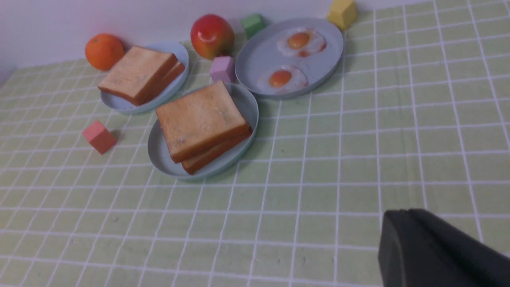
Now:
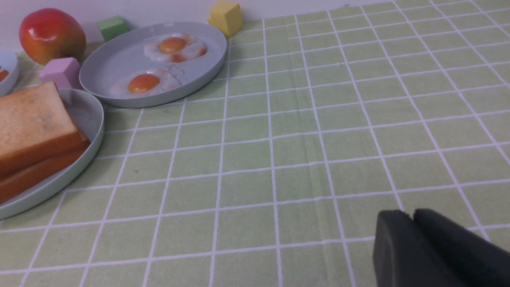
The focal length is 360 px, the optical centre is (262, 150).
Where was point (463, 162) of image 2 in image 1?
out of view
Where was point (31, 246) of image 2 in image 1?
[226, 196]
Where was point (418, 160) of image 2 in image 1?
[492, 158]
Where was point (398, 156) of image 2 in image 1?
[476, 153]
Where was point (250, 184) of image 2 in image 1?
[362, 167]
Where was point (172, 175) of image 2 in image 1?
[306, 156]
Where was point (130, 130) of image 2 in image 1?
[275, 118]
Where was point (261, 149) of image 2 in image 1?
[369, 140]
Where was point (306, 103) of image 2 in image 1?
[407, 100]
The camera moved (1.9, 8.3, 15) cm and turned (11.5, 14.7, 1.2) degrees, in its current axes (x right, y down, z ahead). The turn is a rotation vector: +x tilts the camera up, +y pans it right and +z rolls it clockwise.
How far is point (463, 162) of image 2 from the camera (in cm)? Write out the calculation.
Match in image 1: out of view, so can't triangulate
Estimated depth ≈ 29.2 cm
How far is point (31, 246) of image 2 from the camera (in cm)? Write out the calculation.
Match in image 1: (226, 196)
Lens distortion: small
Corrected for the turn = (226, 196) rotated by (-11.5, -14.7, -1.2) degrees = (125, 280)
Disparity in x = 125 - 31 = 94 px
Pixels from centre = 125 - 262 = -137 px
Depth = (focal length * move right - pixels from centre * move ahead) / disparity = (360 * 1.9 - (-137) * 15) / 94 = (684 - (-2055)) / 94 = 2739 / 94 = 29.1 cm
